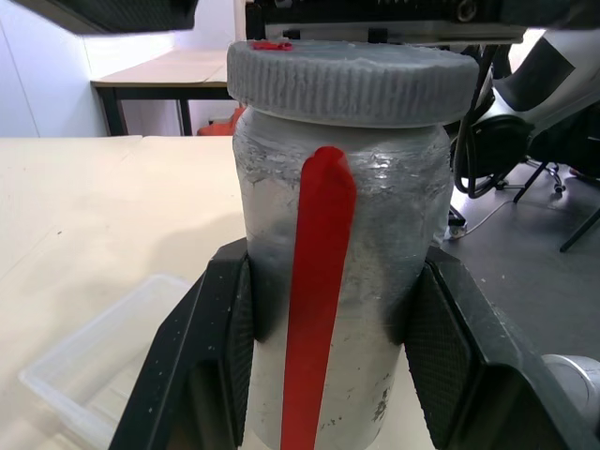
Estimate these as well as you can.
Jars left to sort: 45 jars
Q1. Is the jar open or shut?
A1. The jar is shut with its lid on.

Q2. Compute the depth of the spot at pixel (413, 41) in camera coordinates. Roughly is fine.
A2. 90 mm

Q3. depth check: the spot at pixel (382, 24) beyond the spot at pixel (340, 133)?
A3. Yes

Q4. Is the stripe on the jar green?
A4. No, it's red.

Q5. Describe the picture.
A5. A robot gripper holds a grey-lidded jar with a red stripe over a pale table, with a clear plastic tub to the left.

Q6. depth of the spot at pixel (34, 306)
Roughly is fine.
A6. 298 mm

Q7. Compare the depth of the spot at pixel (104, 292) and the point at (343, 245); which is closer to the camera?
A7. The point at (343, 245)

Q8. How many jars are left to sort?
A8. 45 jars

